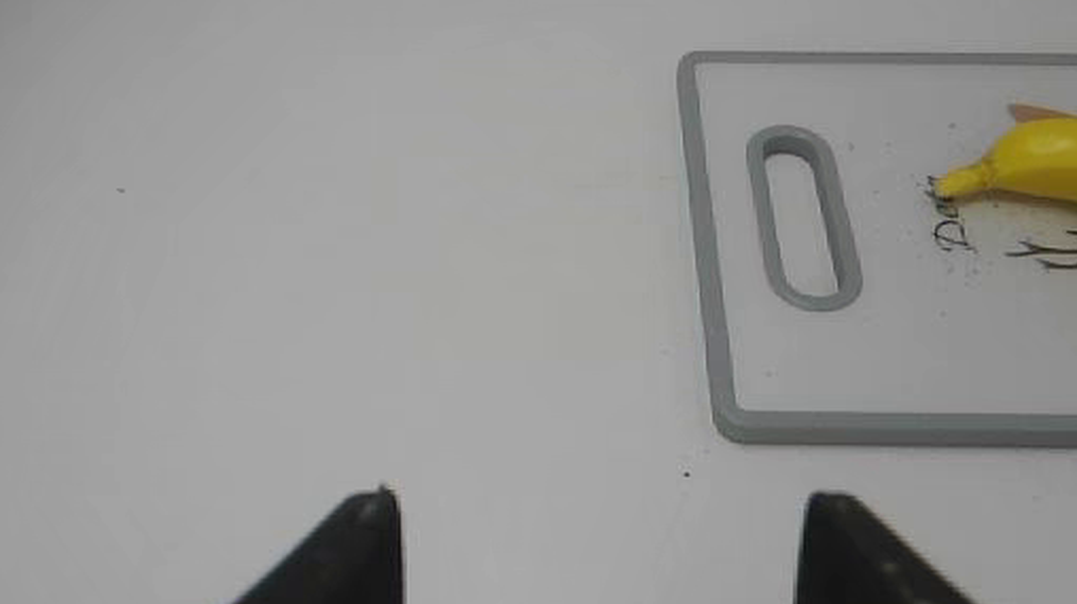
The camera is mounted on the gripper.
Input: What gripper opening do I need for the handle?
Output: 4.1 cm or so.
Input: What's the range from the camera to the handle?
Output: Roughly 49.0 cm from the viewpoint.
